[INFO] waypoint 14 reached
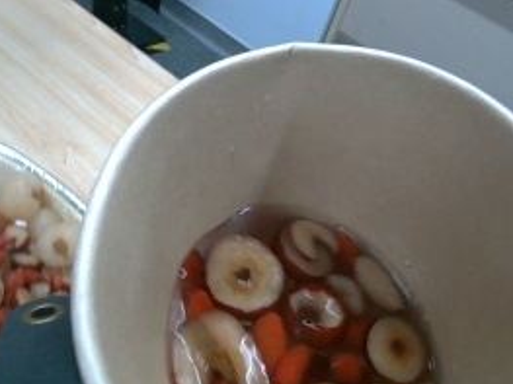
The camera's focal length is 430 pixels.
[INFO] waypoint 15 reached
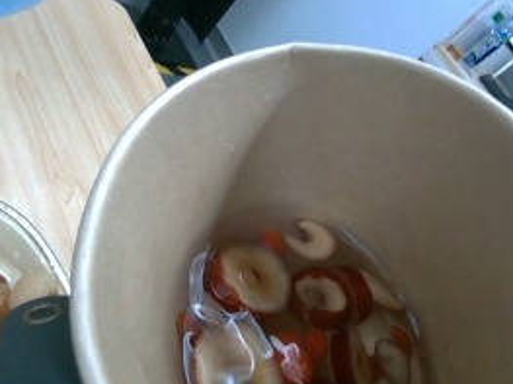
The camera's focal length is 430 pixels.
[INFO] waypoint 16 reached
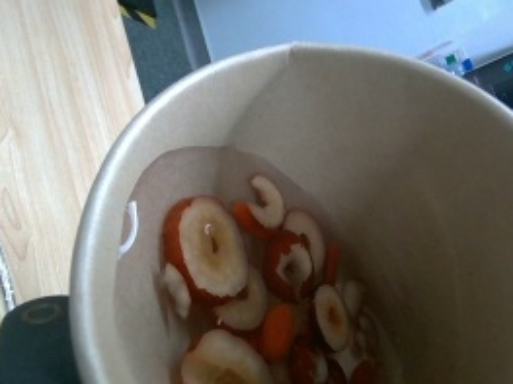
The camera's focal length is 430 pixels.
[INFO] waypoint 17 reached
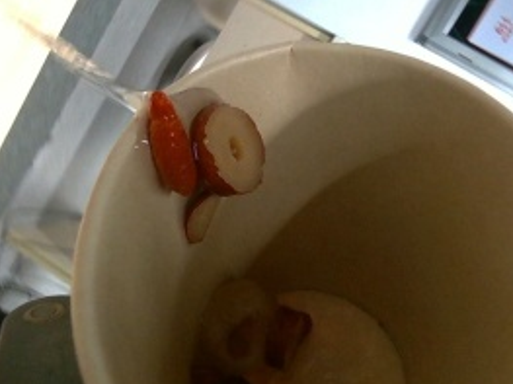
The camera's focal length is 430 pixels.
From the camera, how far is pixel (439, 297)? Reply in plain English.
It's roughly 3.9 inches from the lens.
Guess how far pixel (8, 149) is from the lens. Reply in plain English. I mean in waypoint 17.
Estimated at 53.1 inches.
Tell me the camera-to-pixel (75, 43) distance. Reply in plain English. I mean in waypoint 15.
Around 20.0 inches.
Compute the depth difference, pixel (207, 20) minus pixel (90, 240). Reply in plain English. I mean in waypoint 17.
75.7 inches more distance.
